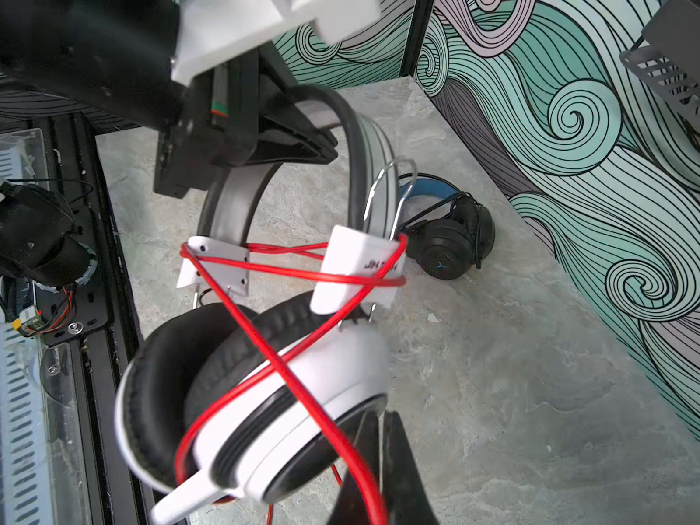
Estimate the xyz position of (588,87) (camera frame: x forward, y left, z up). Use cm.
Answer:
(45.2, -39.9, 27.4)

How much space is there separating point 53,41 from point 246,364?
137 millimetres

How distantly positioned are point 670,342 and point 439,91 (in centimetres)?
69.6

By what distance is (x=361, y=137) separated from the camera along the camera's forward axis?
133mm

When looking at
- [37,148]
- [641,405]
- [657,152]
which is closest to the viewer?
[657,152]

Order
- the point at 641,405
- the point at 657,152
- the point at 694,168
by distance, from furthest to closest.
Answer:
the point at 641,405, the point at 657,152, the point at 694,168

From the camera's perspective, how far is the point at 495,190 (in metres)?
0.640

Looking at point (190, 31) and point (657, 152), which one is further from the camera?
point (657, 152)

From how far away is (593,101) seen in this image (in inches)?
17.77

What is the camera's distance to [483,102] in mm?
640

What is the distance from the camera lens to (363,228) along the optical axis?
129 mm

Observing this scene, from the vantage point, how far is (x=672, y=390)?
47.2 cm

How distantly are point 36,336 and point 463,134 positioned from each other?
0.847m

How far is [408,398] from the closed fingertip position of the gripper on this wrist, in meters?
0.381

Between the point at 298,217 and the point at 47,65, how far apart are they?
431 mm

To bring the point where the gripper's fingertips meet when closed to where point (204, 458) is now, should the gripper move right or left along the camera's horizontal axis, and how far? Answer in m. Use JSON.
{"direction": "left", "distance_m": 0.073}

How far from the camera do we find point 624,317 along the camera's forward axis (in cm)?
50.9

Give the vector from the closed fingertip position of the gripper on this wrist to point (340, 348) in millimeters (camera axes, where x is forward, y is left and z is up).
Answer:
(42, 13, 12)

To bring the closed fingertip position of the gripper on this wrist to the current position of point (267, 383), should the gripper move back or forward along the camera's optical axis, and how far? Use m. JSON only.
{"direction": "forward", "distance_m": 0.038}

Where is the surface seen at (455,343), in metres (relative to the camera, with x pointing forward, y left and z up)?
(0.481, -0.178, -0.127)

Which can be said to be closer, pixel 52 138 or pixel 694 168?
pixel 694 168

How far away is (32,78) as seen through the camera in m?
0.132

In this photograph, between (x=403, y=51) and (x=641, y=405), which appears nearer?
(x=641, y=405)

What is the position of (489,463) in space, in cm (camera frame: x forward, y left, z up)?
(41.0, -20.1, -27.1)

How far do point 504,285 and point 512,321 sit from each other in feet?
0.215

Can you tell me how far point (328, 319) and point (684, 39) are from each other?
40.3 centimetres

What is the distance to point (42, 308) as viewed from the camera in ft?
1.453
